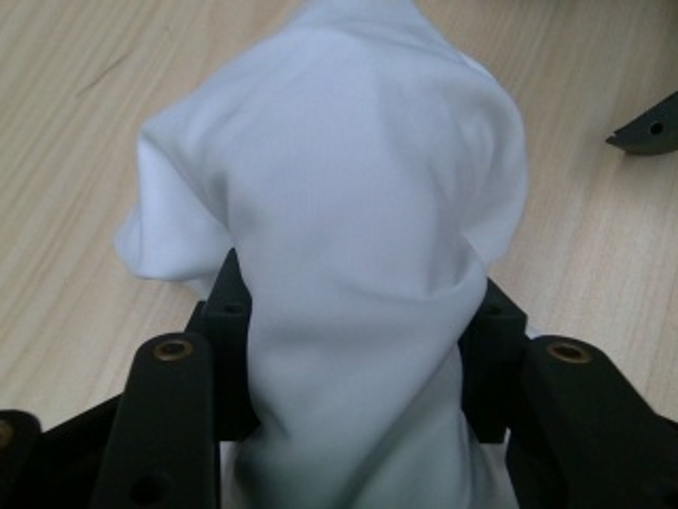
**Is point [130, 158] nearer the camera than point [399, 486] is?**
No

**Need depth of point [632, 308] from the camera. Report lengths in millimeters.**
138

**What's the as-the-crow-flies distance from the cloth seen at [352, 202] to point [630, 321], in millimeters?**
109

